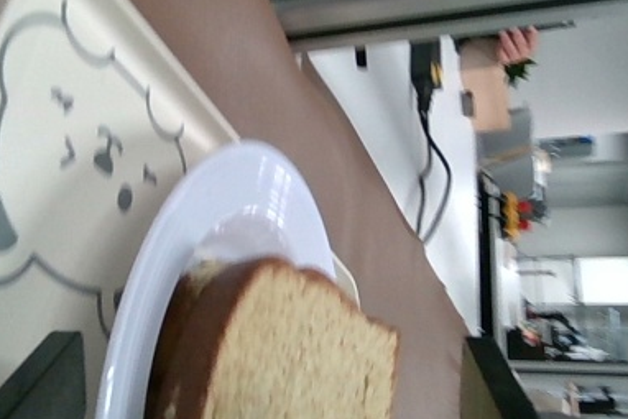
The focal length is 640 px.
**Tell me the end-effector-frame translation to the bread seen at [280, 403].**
Left by 0.2 centimetres, then down by 3.8 centimetres, then forward by 5.5 centimetres.

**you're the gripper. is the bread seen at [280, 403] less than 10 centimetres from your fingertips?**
Yes.

